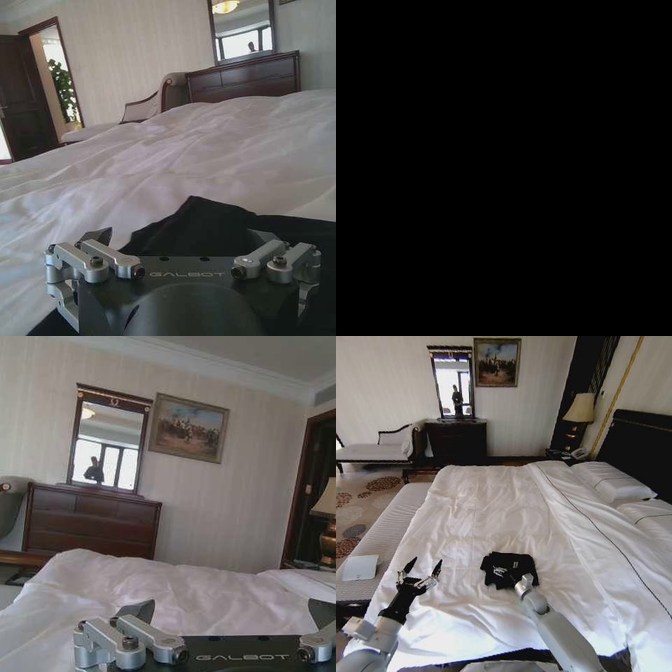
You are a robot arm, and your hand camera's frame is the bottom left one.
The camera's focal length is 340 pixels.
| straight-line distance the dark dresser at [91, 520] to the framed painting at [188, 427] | 1.43 meters |
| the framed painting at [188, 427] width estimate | 0.79 meters |
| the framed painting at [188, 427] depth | 3.60 meters |
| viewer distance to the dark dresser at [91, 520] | 3.02 meters |
